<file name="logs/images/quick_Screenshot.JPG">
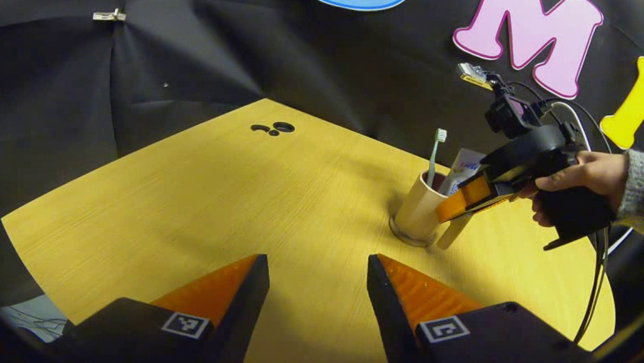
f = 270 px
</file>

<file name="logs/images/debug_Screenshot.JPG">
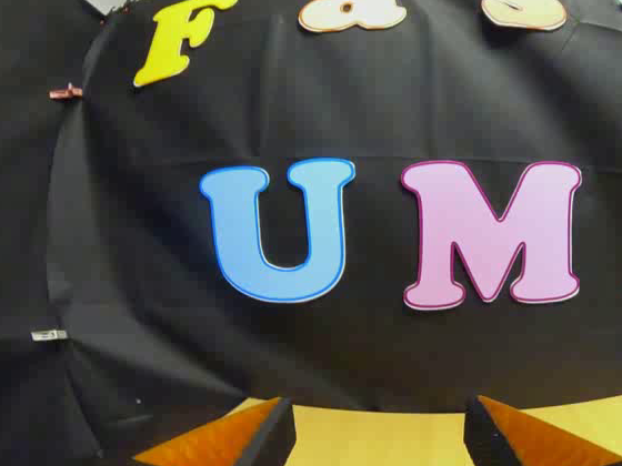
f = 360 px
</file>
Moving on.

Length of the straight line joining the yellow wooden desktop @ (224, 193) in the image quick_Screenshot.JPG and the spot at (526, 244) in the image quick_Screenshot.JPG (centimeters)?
around 63.3 centimetres
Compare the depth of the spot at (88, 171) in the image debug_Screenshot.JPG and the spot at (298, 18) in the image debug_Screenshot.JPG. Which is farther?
the spot at (88, 171) in the image debug_Screenshot.JPG
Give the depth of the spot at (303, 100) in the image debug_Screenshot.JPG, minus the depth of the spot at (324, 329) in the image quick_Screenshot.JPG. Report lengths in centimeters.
42.7 centimetres
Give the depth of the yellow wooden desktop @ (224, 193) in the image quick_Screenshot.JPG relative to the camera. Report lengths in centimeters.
around 39.5 centimetres
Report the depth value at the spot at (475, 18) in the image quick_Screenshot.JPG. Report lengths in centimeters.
around 39.1 centimetres
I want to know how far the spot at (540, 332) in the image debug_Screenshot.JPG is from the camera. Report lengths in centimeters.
around 59.5 centimetres
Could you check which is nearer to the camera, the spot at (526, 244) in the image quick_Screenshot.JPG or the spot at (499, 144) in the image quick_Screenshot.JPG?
the spot at (526, 244) in the image quick_Screenshot.JPG
